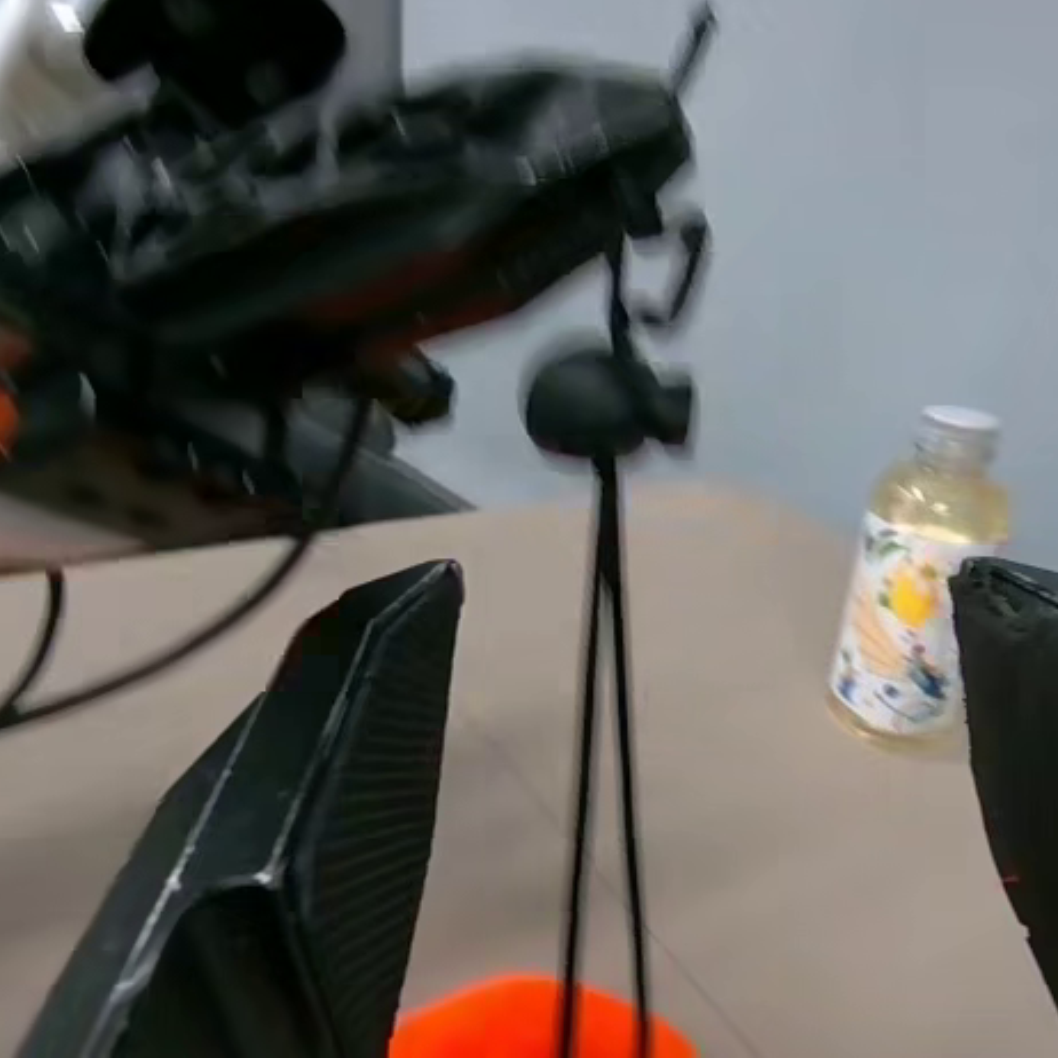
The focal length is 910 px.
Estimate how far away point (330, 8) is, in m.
0.169
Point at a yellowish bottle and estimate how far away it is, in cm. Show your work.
Position in the image: (940, 514)
Edge pixels: (880, 741), (968, 409)
Size in pixels = sqrt((968 - 880)**2 + (741 - 409)**2) = 343 px
Physical size ~ 17.3 cm
Depth = focal length * physical size / size in pixels = 910 * 17.3 / 343 = 45.9 cm
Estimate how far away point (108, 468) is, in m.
0.122
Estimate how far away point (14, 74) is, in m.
0.143
